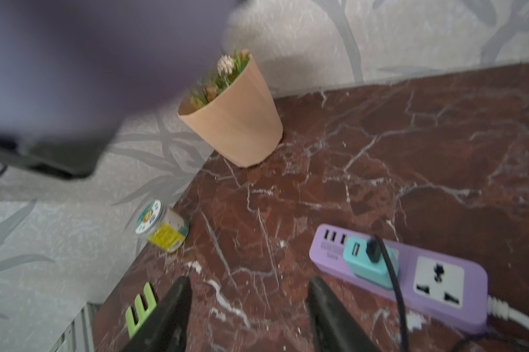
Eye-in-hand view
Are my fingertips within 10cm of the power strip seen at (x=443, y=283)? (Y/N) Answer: N
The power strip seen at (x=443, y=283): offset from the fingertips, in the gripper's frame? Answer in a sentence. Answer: Go 17.9cm right, 9.8cm down and 7.2cm forward.
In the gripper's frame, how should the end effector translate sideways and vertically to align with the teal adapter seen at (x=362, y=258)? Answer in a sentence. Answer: Move the gripper 10.9cm right and 8.5cm down.
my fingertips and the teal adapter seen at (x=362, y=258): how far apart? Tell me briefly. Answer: Estimated at 16.3cm.
